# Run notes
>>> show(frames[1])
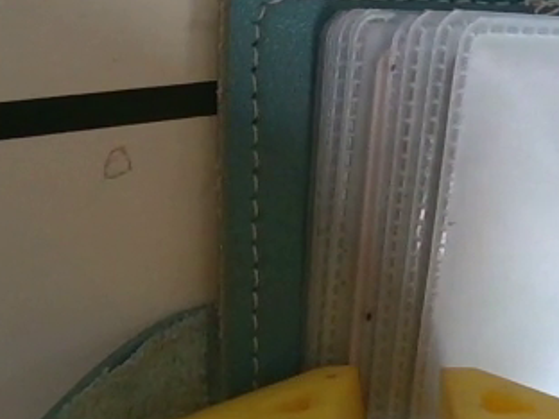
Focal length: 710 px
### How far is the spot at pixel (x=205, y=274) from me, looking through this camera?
0.090 m.

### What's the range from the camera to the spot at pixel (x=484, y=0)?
0.085 m.

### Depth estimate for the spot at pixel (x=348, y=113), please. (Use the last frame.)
0.079 m.

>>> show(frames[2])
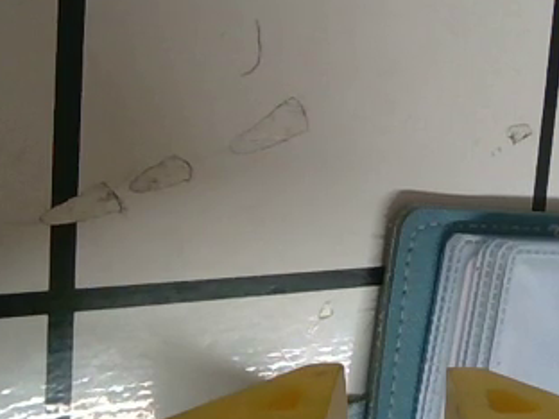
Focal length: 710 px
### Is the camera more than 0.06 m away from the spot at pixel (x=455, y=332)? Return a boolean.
True

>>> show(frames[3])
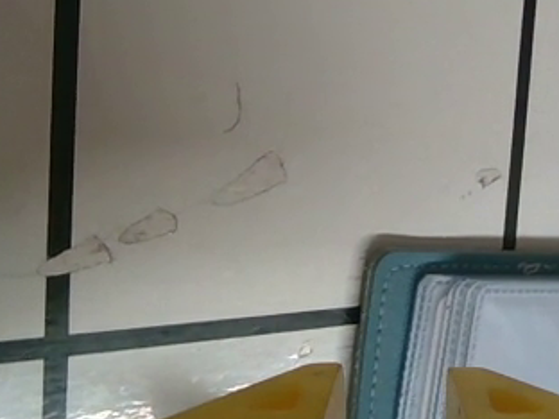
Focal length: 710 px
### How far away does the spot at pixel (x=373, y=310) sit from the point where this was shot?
0.151 m.

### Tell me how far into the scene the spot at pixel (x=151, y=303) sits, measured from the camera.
0.139 m.

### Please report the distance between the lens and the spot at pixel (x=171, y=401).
0.144 m.

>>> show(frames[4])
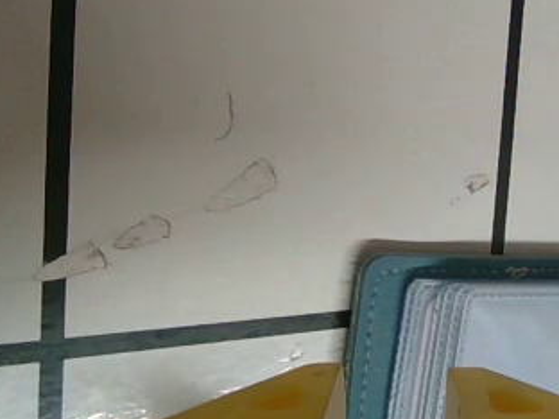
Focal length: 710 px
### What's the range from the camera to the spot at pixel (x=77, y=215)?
0.135 m.

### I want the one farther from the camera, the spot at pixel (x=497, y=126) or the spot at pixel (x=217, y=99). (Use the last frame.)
The spot at pixel (x=497, y=126).

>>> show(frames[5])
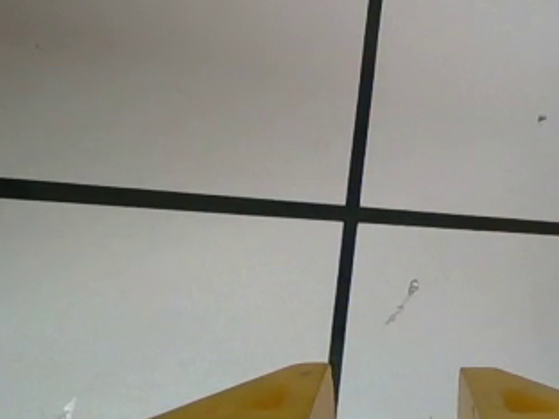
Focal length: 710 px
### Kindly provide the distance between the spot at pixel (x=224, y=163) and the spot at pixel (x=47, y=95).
0.039 m.

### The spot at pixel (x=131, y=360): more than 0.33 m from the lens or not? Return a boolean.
False

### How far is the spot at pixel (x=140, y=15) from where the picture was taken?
0.151 m.

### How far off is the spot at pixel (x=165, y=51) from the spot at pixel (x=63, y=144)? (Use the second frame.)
0.022 m.

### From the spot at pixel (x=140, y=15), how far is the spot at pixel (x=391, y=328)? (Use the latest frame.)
0.097 m.

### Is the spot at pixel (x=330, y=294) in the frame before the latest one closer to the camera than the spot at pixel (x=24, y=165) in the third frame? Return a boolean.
False

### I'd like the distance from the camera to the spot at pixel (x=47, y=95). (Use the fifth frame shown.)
0.146 m.

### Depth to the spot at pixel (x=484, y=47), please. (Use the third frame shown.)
0.154 m.

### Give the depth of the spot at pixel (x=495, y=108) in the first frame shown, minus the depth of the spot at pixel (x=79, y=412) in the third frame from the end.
-0.058 m.

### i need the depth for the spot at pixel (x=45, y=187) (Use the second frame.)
0.119 m.

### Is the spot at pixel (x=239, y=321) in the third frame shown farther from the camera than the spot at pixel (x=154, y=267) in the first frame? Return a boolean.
True

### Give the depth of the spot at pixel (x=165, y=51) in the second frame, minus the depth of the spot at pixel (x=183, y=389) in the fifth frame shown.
-0.043 m.

